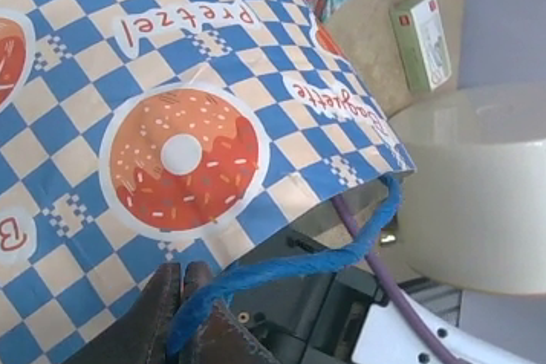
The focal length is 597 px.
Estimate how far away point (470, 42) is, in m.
0.89
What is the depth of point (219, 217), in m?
0.17
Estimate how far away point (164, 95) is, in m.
0.19
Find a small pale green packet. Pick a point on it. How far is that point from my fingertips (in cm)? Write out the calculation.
Where the fingertips would meet: at (184, 272), depth ≈ 14.8 cm
Small pale green packet: at (424, 43), depth ≈ 73.2 cm
Forward = object depth - fingertip depth = 73.2 - 14.8 = 58.4 cm
Right of the fingertips ≈ 26.4 cm
Down from the fingertips ≈ -18.3 cm
Distance = sqrt(forward^2 + right^2 + down^2) = sqrt(58.4^2 + 26.4^2 + (-18.3)^2) = 66.7 cm
